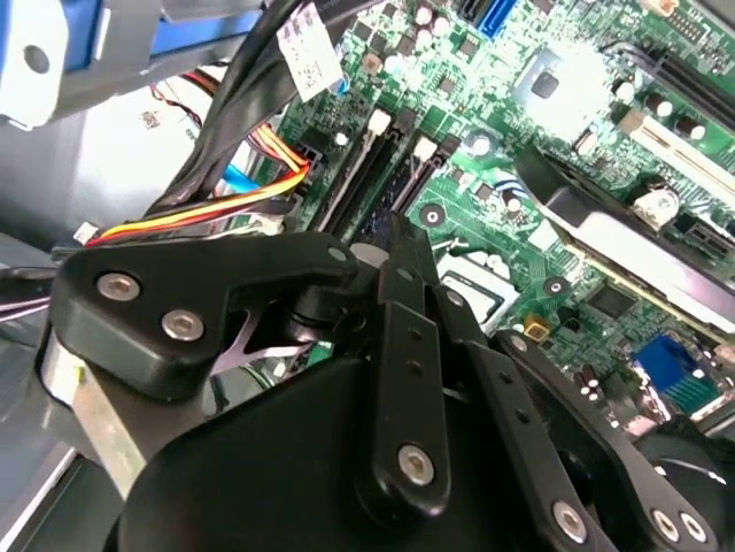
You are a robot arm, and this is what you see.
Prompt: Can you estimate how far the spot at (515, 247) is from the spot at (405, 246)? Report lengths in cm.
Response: 9.2 centimeters.

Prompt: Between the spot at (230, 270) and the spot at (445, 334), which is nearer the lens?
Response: The spot at (230, 270).

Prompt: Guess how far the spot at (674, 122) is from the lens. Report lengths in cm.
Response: 18.3 centimeters.

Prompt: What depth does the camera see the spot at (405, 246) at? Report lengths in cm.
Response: 15.0 centimeters.

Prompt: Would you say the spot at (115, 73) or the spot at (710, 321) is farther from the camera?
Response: The spot at (710, 321).

